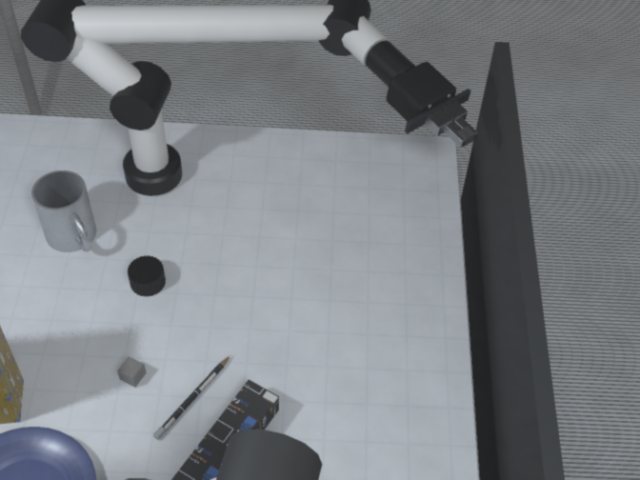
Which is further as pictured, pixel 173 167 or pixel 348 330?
pixel 173 167

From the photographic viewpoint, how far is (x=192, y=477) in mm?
1065

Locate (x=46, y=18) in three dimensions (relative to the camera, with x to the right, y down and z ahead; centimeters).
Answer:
(-33.1, -26.8, 116.1)

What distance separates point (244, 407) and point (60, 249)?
1.198 feet

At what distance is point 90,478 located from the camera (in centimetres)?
108.3

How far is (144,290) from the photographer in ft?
4.09

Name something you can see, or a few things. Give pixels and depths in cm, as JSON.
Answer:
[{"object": "cube", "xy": [131, 371], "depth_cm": 116.1}, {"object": "mug", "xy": [68, 220], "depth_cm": 125.1}, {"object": "cap", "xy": [147, 275], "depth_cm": 124.5}, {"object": "pencil", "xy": [190, 399], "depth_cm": 115.6}]

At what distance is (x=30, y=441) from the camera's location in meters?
1.11

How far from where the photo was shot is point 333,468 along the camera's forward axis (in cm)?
111.4

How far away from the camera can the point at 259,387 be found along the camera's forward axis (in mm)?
1139

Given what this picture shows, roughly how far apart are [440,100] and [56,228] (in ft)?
1.74

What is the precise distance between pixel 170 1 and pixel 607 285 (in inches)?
56.38

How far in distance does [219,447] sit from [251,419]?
0.05m

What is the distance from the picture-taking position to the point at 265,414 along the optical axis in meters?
1.12

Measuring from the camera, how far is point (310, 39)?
1288mm

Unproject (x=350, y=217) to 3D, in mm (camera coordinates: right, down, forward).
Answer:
(44, -32, 1353)
